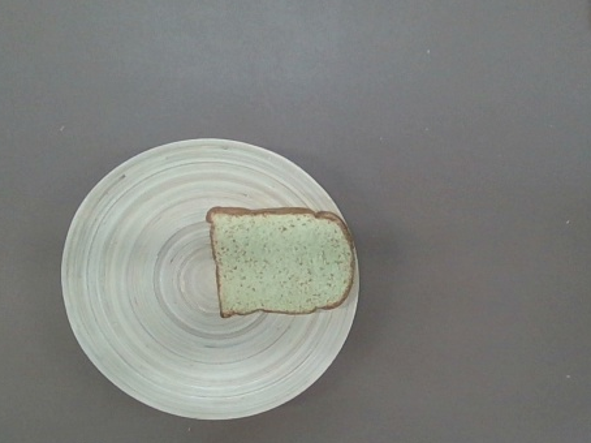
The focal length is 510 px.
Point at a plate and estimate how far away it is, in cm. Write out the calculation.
Location: (138, 267)
Edges: (169, 145), (249, 415)
Size in the image = √((249 − 169)² + (415 − 145)²) = 282 px
Real size ≈ 29.6 cm
Depth = focal length × real size ÷ size in the image = 510 × 29.6 ÷ 282 = 53.5 cm
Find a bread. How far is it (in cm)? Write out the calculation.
Location: (283, 259)
Edges: (215, 262), (354, 257)
Size in the image = √((354 − 215)² + (262 − 257)²) = 139 px
Real size ≈ 14.1 cm
Depth = focal length × real size ÷ size in the image = 510 × 14.1 ÷ 139 = 51.7 cm
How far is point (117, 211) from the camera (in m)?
0.498
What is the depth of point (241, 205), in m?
0.510
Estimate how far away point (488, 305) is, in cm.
57.5
